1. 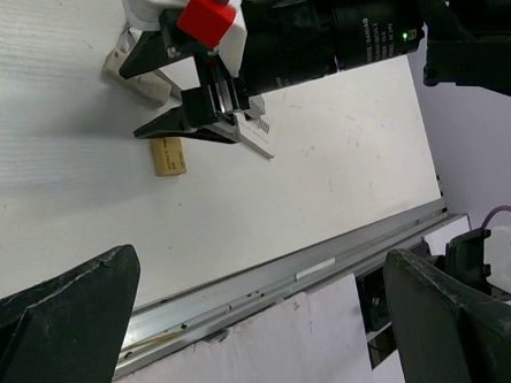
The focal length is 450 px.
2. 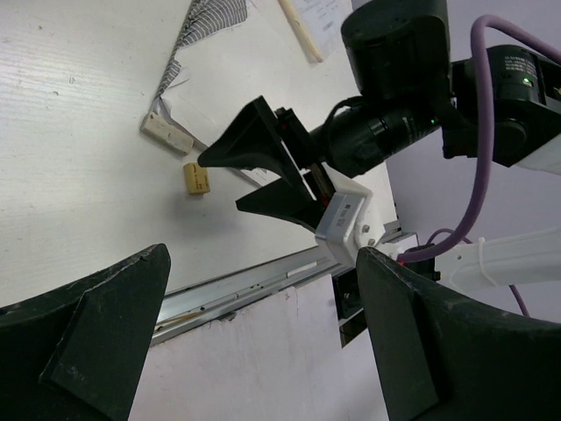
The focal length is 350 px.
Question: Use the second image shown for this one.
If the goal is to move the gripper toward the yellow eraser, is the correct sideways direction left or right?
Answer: left

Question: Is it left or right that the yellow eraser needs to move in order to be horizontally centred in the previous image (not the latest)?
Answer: right

